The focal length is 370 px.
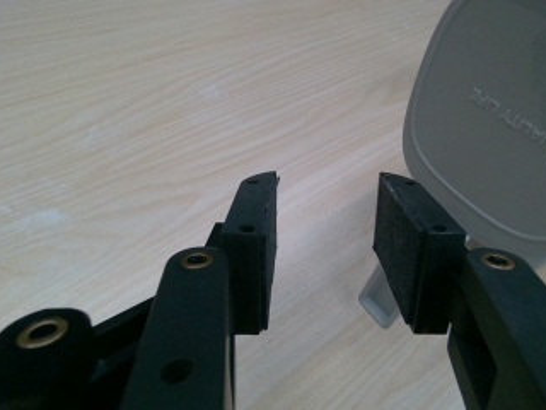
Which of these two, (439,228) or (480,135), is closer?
(439,228)

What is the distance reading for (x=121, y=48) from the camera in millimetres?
373

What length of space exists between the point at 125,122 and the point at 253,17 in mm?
224

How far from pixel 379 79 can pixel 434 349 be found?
0.272m

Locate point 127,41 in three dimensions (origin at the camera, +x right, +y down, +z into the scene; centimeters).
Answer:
(-14.6, -16.4, 38.1)

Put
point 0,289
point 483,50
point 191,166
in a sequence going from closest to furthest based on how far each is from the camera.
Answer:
point 483,50 < point 0,289 < point 191,166

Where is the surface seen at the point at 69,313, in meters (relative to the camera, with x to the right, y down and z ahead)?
(-0.035, 0.019, 0.066)

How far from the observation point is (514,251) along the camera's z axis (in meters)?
0.123

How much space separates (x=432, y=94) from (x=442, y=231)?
0.218 ft

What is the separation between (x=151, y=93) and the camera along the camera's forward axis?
12.99 inches

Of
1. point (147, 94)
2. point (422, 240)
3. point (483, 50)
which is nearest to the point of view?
point (422, 240)

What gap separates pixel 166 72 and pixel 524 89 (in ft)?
1.040

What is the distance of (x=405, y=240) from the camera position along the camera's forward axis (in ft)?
0.287

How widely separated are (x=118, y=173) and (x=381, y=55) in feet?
0.997

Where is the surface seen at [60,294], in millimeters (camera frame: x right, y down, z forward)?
(-116, 49, 211)

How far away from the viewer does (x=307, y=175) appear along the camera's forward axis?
28.0 cm

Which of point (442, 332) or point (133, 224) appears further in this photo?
point (133, 224)

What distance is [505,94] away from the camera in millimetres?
106

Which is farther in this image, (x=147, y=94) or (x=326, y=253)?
(x=147, y=94)

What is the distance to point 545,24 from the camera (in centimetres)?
9.4

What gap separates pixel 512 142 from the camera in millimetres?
109

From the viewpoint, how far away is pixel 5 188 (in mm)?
254

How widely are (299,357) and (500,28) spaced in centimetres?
17.0
